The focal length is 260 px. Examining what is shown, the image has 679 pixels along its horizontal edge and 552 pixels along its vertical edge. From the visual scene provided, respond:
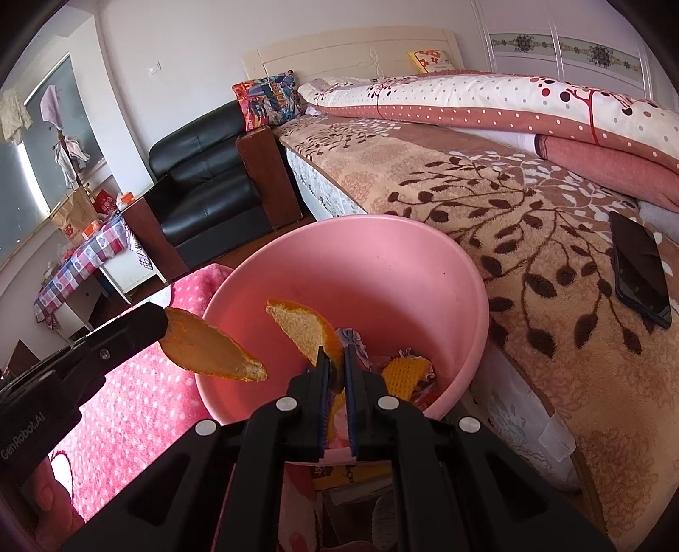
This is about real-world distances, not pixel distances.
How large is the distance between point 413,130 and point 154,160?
1708 millimetres

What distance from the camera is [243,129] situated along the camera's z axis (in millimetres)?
1358

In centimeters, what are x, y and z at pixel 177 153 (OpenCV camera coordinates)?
(-105.9, -89.1, 132.1)

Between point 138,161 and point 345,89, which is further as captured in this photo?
point 138,161

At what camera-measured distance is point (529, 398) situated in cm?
16.5

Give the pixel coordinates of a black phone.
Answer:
[640,267]

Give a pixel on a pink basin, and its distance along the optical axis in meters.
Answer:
(382, 263), 0.268 meters

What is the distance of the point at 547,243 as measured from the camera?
0.178 meters

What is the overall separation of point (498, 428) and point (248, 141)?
1.317 metres

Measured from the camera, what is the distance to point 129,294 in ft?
4.496

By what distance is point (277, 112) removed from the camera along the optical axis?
130.8 centimetres

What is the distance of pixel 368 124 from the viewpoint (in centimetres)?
67.1

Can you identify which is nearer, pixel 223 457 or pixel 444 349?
pixel 223 457

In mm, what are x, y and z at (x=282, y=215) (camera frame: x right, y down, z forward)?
(-289, -383, 1328)

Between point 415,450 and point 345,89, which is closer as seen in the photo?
point 415,450

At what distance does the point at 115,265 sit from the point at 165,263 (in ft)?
1.297

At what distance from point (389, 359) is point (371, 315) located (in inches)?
2.89

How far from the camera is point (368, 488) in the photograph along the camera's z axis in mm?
293

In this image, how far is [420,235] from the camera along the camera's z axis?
21.8cm
